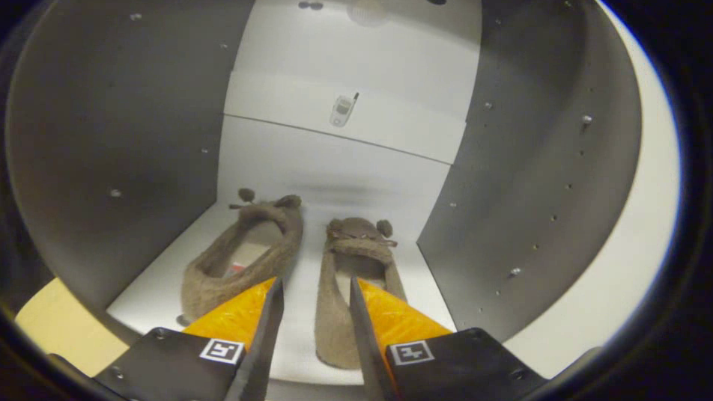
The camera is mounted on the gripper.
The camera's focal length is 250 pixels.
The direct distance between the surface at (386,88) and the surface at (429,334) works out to 32.8 centimeters.
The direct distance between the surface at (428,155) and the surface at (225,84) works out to 31.7 centimeters.
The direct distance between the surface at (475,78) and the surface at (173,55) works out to 39.2 centimeters.
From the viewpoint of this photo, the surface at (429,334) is 8.7 centimeters away.
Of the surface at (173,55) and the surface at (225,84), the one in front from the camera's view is the surface at (173,55).
